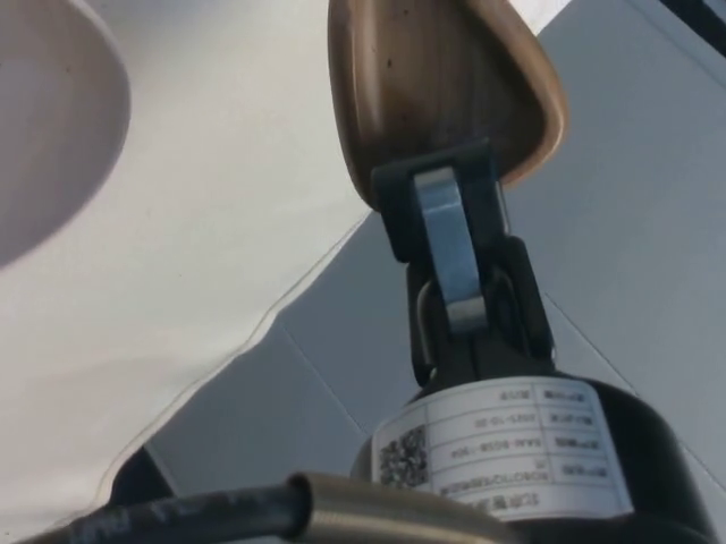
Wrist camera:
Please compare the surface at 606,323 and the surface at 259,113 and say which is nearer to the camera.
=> The surface at 259,113
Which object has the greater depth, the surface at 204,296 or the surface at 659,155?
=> The surface at 659,155
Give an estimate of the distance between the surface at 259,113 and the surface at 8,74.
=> About 14.4cm
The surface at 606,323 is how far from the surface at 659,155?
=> About 24.9cm
